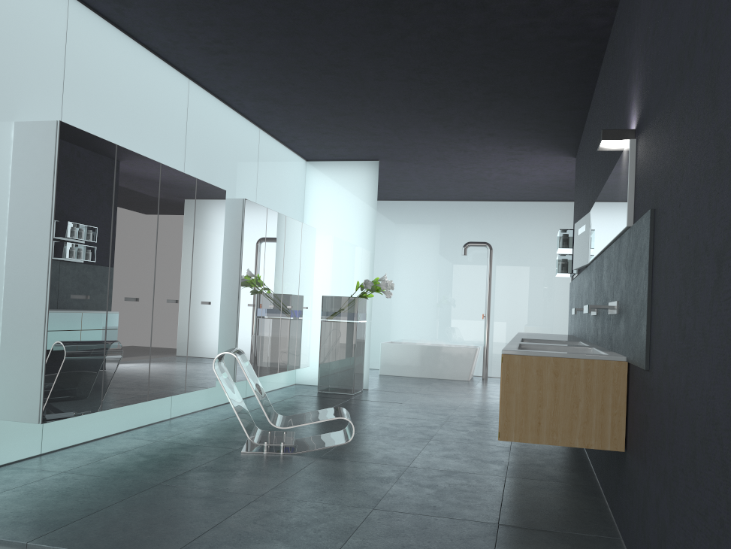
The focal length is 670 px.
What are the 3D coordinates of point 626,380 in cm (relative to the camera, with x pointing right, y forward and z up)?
(154, 390, -62)

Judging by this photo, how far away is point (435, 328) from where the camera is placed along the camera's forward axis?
14.5m

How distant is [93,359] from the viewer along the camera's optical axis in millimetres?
5359

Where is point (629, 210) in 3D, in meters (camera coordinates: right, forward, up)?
(1.59, 4.01, 0.39)

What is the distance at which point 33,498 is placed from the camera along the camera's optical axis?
4.21 meters

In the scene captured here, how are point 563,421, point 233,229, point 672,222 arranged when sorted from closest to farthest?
point 672,222 < point 563,421 < point 233,229

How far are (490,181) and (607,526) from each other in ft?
29.2

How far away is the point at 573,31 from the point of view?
5831 mm

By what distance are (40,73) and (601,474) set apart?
5.38m

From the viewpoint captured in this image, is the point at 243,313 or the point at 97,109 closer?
the point at 97,109

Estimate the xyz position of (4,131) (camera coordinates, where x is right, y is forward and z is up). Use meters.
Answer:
(-2.65, 4.93, 1.05)

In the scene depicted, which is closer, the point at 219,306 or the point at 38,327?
the point at 38,327

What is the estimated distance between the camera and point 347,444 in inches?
249

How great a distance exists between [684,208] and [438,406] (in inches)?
274

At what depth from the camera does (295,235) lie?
9.81m

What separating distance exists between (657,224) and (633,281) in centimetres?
63

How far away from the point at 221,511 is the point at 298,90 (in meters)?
5.13

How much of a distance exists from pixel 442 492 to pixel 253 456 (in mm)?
1754

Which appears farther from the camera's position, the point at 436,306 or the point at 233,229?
the point at 436,306

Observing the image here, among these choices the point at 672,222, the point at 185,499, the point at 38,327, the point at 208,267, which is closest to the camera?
the point at 672,222

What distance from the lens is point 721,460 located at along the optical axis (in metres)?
1.99

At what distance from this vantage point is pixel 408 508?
14.2ft

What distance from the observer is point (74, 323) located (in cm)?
512
